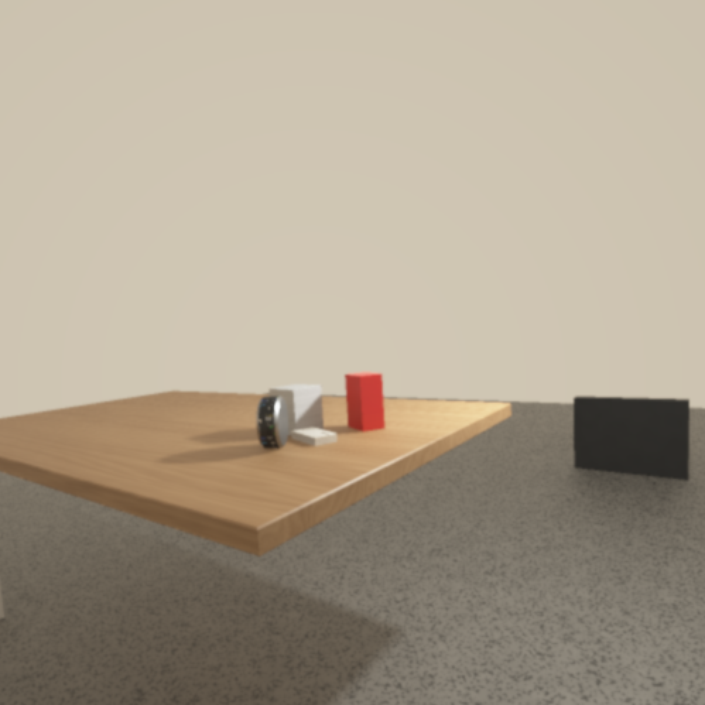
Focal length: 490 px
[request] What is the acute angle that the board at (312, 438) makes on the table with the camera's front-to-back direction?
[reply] 35 deg.
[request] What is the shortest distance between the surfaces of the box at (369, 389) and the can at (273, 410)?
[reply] 136 mm.
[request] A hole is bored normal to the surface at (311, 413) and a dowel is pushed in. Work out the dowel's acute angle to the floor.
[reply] 0 deg.
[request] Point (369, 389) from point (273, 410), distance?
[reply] 203 mm.
